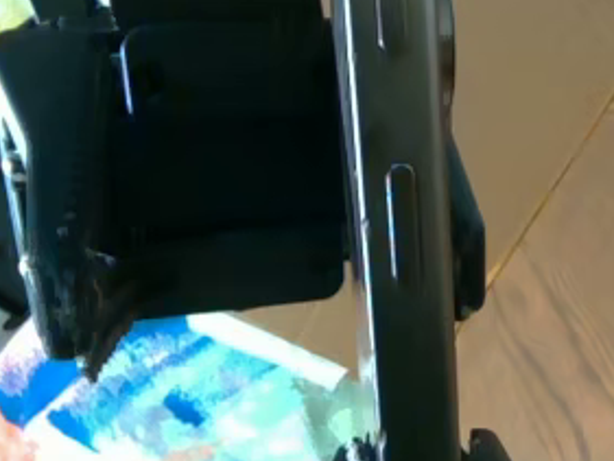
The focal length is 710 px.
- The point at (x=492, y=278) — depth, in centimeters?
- It's about 89.5 cm away.
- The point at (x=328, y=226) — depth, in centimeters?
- It's about 16.5 cm away.
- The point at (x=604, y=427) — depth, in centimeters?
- It's about 53.5 cm away.
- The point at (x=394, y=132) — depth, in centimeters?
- It's about 7.9 cm away.
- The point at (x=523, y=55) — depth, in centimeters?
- It's about 78.6 cm away.
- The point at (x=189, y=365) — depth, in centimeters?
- It's about 98.8 cm away.
